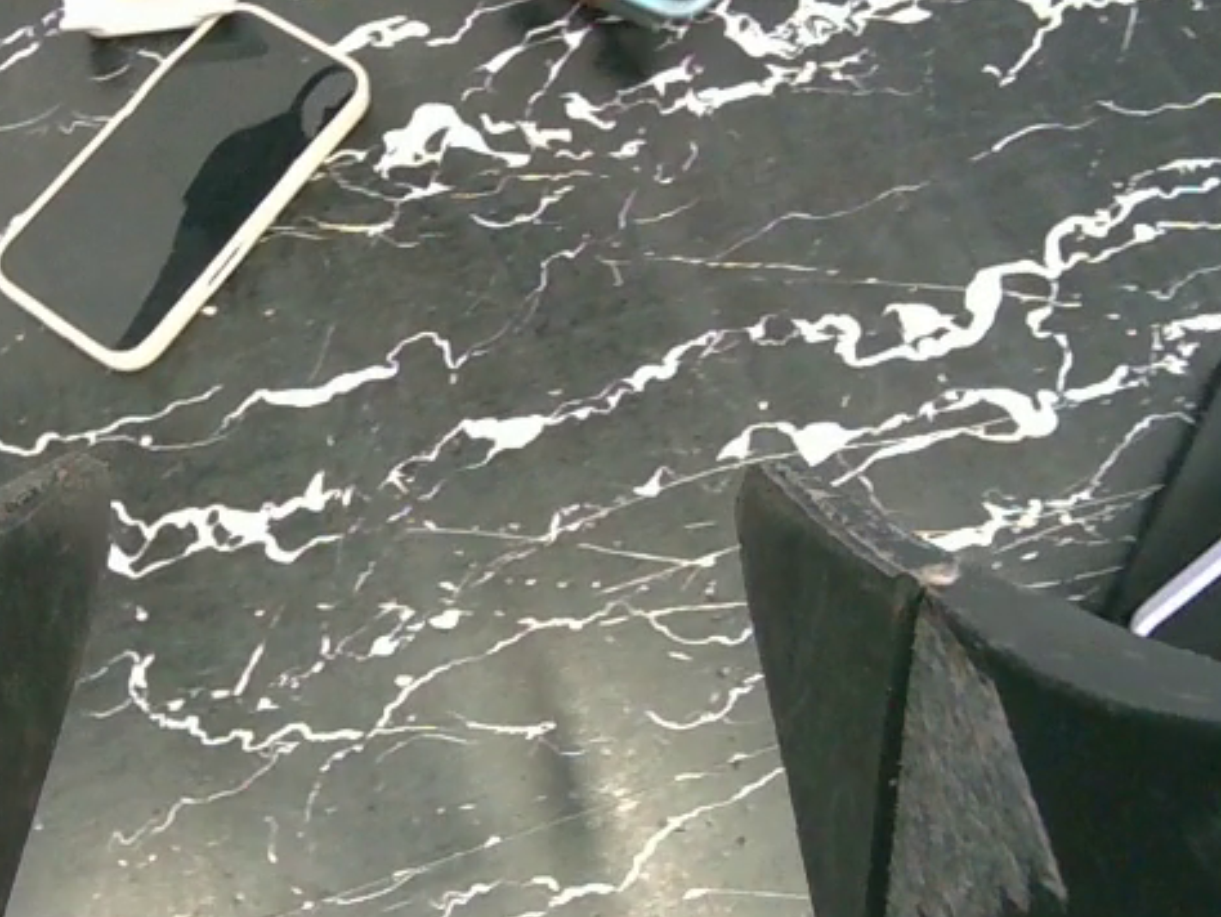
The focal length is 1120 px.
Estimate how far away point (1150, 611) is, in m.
0.33
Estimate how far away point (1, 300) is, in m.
0.42
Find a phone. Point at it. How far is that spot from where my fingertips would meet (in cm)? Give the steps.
Where the fingertips would meet: at (419, 481), depth ≈ 14.9 cm
Phone: at (117, 253), depth ≈ 41.3 cm
Forward = object depth − fingertip depth = 41.3 − 14.9 = 26.4 cm
Right of the fingertips ≈ -12.6 cm
Down from the fingertips ≈ -5.3 cm
Total distance = √(forward² + right² + down²) = √(26.4² + (-12.6)² + (-5.3)²) = 29.7 cm
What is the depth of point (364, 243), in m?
0.42
